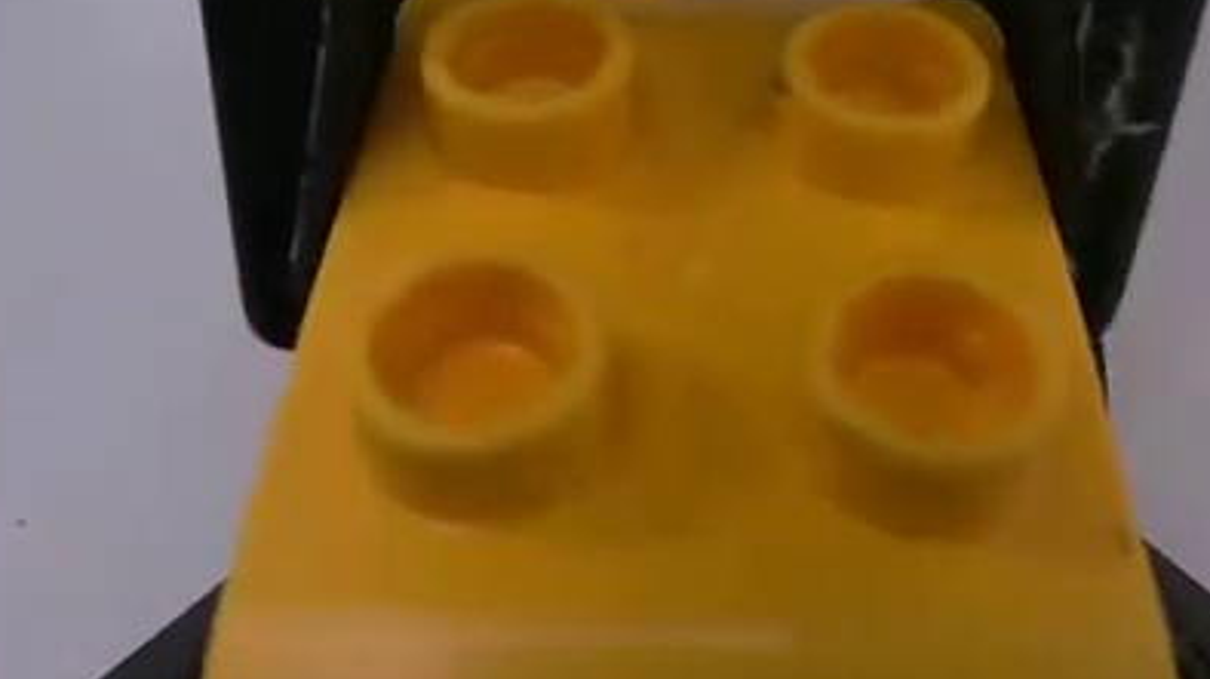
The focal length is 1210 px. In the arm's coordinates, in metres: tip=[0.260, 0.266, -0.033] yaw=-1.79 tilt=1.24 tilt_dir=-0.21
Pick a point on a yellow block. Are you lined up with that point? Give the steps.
Yellow block: at (689, 551)
Spot straight below the gripper: (706, 606)
Gap right in the picture ≈ 0.000 m
Gap up in the picture ≈ -0.019 m, after correcting for the viewing angle (in raw pixels, the point is above the landing spot)
Picture right, in the arm's axes = (cos(yaw), sin(yaw)) = (cos(-1.79), sin(-1.79)) = (-0.217, -0.976)
Picture up, in the arm's axes = (-sin(yaw), cos(yaw)) = (0.976, -0.217)
Move = gap right × picture right + gap up × picture up = 0.000 × (-0.217, -0.976) + (-0.019) × (0.976, -0.217) = (-0.019, 0.004) m
Goal = tip + move = (0.260, 0.266) + (-0.019, 0.004) = (0.241, 0.270) m
Length of the move = √((-0.019)² + 0.004²) = 0.019 m
Lined up (within 0.02 m)? 0.019 < 0.02, so yes
